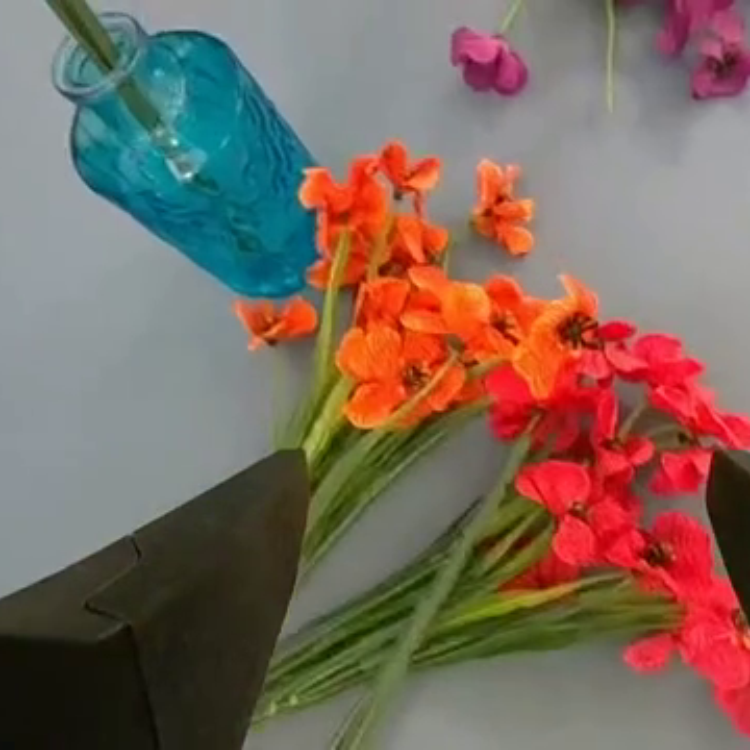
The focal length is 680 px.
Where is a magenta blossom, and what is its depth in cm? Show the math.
Pixel: (486, 59)
Endpoints: (450, 54), (525, 71)
Span in pixels = √((525 − 450)² + (71 − 54)²) = 77 px
True span ≈ 3.1 cm
Distance from the camera = focal length × true span / span in pixels = 680 × 3.1 / 77 = 27.4 cm
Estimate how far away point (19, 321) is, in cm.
31.0
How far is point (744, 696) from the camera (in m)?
0.19
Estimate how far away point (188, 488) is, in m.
0.27
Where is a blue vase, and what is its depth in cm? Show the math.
Pixel: (188, 153)
Endpoints: (142, 222), (248, 73)
Span in pixels = √((248 − 142)² + (222 − 73)²) = 183 px
True span ≈ 5.8 cm
Distance from the camera = focal length × true span / span in pixels = 680 × 5.8 / 183 = 21.6 cm
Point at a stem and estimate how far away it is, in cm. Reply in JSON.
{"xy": [365, 719], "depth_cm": 21.1}
